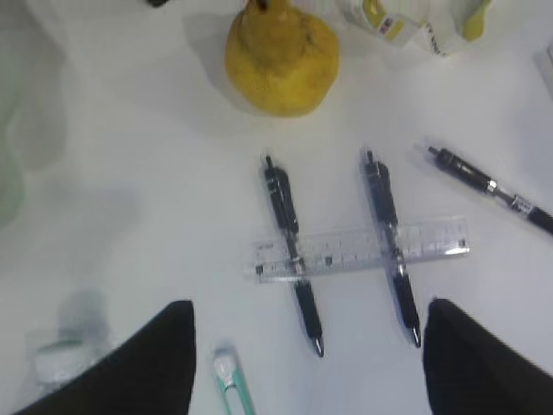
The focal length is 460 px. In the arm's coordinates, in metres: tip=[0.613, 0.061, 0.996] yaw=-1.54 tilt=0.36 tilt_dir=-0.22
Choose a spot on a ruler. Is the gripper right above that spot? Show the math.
Ruler: at (443, 238)
Where the gripper would land: (277, 249)
Offset right in the picture ≈ 0.124 m
Offset up in the picture ≈ 0.008 m
Picture right, in the arm's axes = (cos(yaw), sin(yaw)) = (cos(-1.54), sin(-1.54)) = (0.031, -1.000)
Picture up, in the arm's axes = (-sin(yaw), cos(yaw)) = (1.000, 0.031)
Move = offset right · picture right + offset up · picture up = 0.124 · (0.031, -1.000) + 0.008 · (1.000, 0.031) = (0.012, -0.124) m
Target = tip + move = (0.613, 0.061) + (0.012, -0.124) = (0.625, -0.063) m
Length of the move = √(0.012² + (-0.124)²) = 0.125 m
Lined up (within 0.02 m)? 0.125 ≥ 0.02, so no
